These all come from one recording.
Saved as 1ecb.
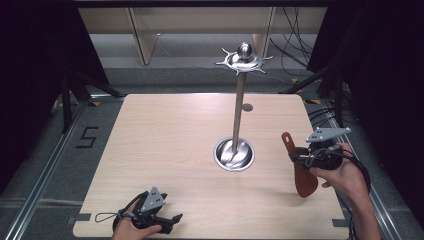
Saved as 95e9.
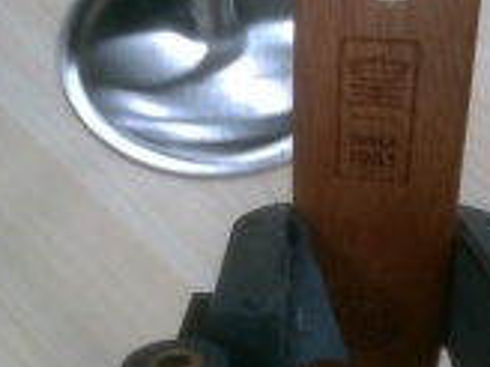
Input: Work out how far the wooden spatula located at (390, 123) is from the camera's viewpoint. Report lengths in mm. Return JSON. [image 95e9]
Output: {"value_mm": 91}
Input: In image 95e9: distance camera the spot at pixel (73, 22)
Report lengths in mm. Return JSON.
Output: {"value_mm": 321}
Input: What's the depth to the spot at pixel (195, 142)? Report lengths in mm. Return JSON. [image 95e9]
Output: {"value_mm": 292}
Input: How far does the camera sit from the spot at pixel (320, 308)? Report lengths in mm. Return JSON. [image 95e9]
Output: {"value_mm": 90}
